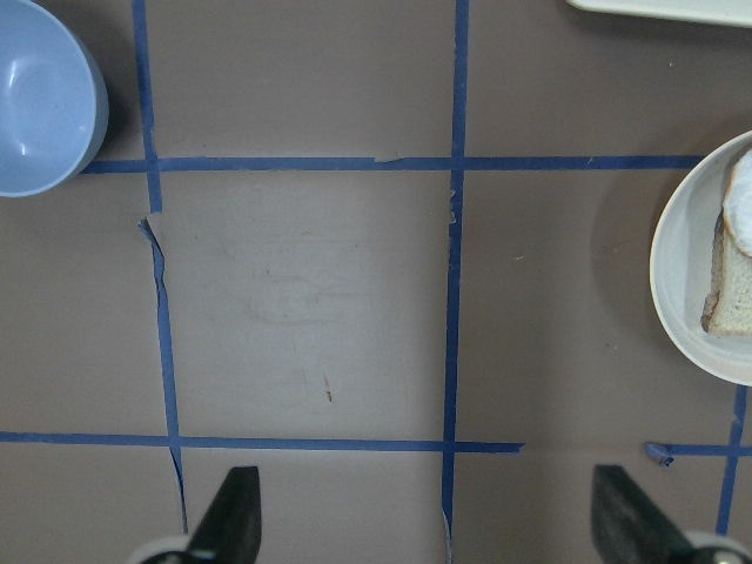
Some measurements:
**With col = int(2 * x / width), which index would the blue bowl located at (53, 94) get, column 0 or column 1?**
column 0

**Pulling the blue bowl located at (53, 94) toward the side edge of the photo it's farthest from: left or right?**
right

